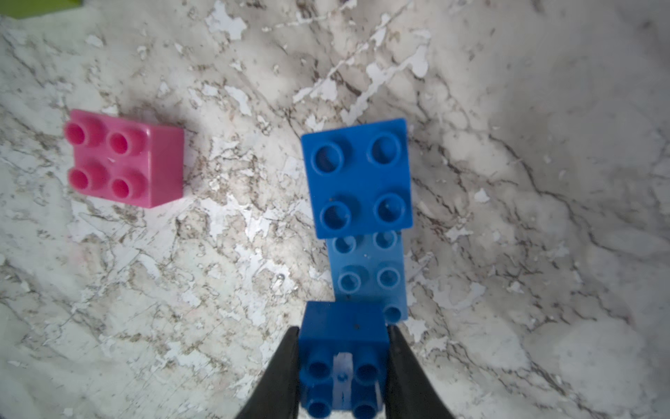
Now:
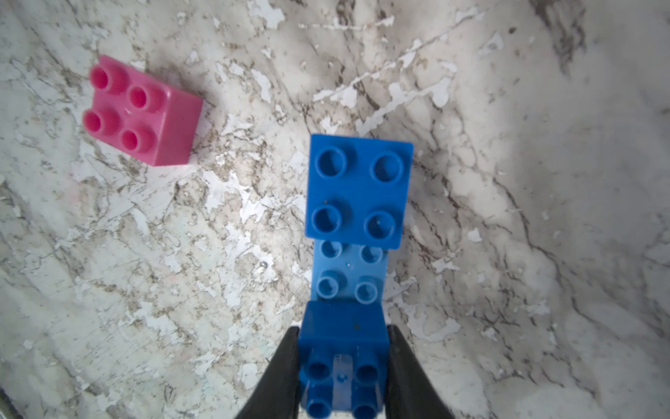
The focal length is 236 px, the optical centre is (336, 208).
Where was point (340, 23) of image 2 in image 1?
[304, 17]
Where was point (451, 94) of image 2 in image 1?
[430, 61]
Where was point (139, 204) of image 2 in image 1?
[145, 249]
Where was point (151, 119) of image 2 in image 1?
[137, 161]
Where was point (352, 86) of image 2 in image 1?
[329, 78]
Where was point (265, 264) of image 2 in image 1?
[282, 276]
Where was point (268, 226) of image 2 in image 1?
[277, 238]
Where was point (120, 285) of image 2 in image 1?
[145, 332]
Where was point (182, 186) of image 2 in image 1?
[183, 221]
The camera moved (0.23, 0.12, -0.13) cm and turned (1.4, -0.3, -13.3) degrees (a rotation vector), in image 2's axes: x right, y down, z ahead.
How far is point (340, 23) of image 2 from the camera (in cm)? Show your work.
In image 1: (304, 17)
Lens distortion: small, but non-square pixels can throw off triangulation
Estimated depth ≈ 9.8 cm
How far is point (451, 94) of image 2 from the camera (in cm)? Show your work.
In image 1: (430, 61)
Lens distortion: small, but non-square pixels can throw off triangulation
Estimated depth ≈ 10.0 cm
